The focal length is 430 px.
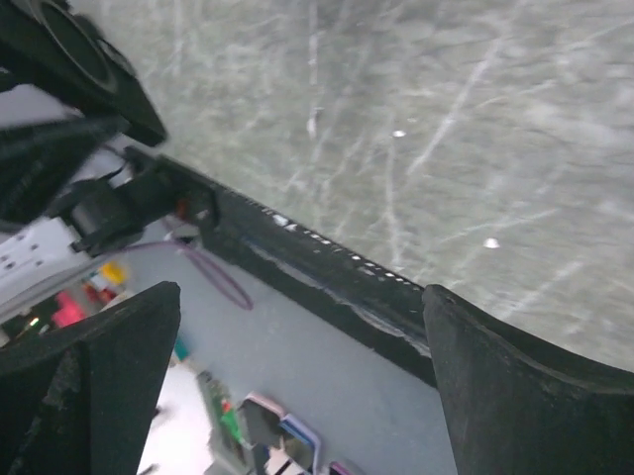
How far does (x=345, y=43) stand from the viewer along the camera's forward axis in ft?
1.032

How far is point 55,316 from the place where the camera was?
1.374 m

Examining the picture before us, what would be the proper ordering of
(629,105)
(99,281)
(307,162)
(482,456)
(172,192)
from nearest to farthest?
1. (482,456)
2. (629,105)
3. (307,162)
4. (172,192)
5. (99,281)

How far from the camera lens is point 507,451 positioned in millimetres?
83

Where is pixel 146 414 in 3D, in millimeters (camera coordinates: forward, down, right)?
(119, 49, -48)

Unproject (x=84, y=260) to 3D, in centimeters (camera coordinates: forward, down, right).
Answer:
(49.6, 2.7, -27.0)

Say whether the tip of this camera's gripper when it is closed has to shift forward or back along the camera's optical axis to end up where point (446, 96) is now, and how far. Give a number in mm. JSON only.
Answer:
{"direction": "forward", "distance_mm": 136}

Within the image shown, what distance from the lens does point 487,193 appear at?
299 millimetres

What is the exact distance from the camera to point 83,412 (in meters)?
0.087

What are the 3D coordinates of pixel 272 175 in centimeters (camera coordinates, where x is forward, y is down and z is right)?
(44.6, -6.4, -4.6)

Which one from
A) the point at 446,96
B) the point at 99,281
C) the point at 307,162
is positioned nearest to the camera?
the point at 446,96

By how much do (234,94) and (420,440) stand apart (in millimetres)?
436

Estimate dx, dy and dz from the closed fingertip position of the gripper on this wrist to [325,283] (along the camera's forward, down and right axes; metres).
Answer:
(0.322, 0.032, 0.015)

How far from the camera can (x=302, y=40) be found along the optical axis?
338 millimetres

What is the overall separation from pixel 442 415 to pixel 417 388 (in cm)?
3.7

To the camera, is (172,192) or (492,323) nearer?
(492,323)

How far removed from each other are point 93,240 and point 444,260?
0.386 meters

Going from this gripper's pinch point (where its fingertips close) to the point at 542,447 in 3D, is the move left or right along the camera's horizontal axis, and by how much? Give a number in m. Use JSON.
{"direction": "right", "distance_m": 0.043}

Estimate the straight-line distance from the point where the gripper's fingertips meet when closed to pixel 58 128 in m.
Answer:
0.145

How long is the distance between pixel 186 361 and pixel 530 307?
2.600 feet

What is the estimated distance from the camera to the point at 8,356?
8.2 cm

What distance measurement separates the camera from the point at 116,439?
10.1cm

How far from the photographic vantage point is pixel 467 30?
10.09 inches

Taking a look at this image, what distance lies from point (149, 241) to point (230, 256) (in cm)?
23.3

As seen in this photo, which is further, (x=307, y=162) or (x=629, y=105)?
(x=307, y=162)

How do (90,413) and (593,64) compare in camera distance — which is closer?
(90,413)
